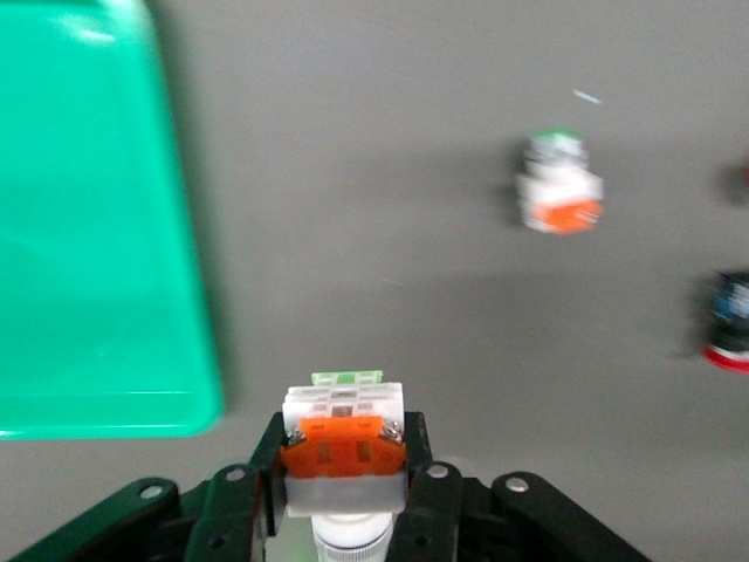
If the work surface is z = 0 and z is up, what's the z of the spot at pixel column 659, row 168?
0.0 cm
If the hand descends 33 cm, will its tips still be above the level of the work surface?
no
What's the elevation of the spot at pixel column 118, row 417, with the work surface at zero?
2.2 cm
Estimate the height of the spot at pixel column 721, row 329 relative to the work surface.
2.0 cm
